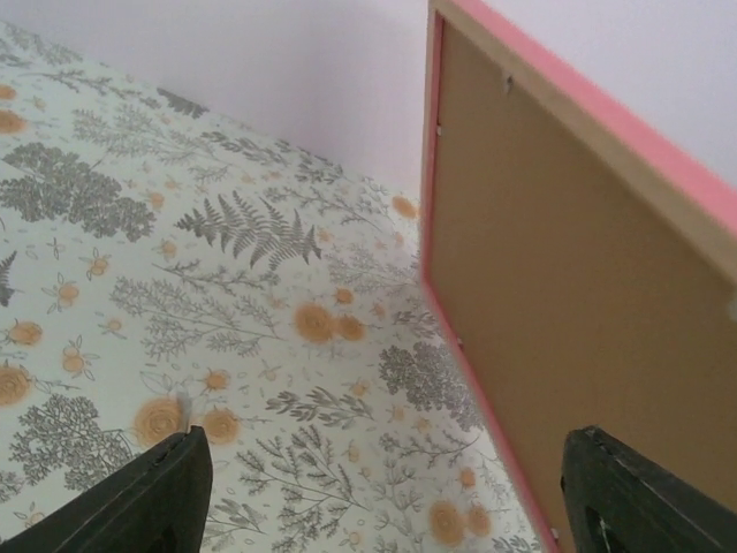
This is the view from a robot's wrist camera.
Find which of the brown backing board at (577,289) and point (32,33) lies farther from the camera. Tell me briefly.
=> Point (32,33) is further away.
What's the distance between point (614,53) and point (724,368)? No need to be exact. Tell me briefly.
=> Around 50 centimeters.
I'm checking: point (724,368) further than 23 centimeters from the camera? Reply YES or NO.
=> NO
what is distance of point (405,36) to the camera
No need to be exact. Tell me briefly.
=> I'd estimate 53 centimeters.
Say the depth of point (199,36). No need to be exact. Tell me briefly.
=> About 53 centimeters.
Need the closer of point (614,53) and point (127,404) to the camera. Tell me briefly.
=> Point (127,404) is in front.
what depth is point (172,182) at
No need to be exact. Tell me briefly.
=> Maybe 50 centimeters.
